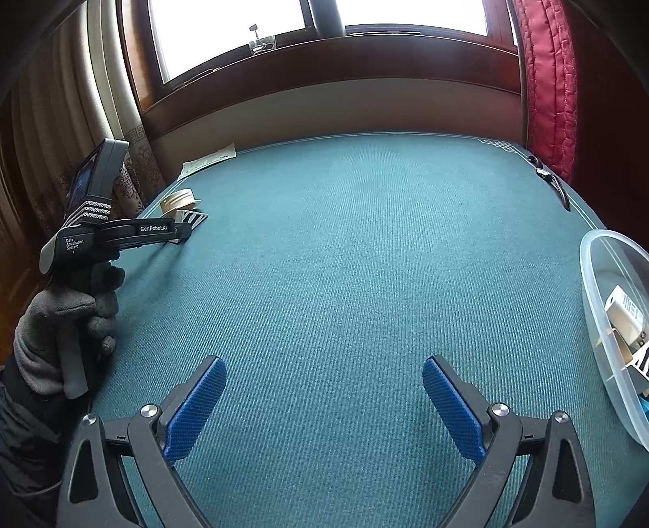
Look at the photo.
So how far away from us is pixel [331, 404] in this picture?
[A] 18 centimetres [B] 37 centimetres [C] 26 centimetres [D] 12 centimetres
Answer: D
Let me know whether pixel [277, 128] is farther from the camera than 110 centimetres.
[A] Yes [B] No
Answer: B
Checking: how far is pixel [248, 308] from my camera right now?
[A] 32 centimetres [B] 18 centimetres
Answer: B
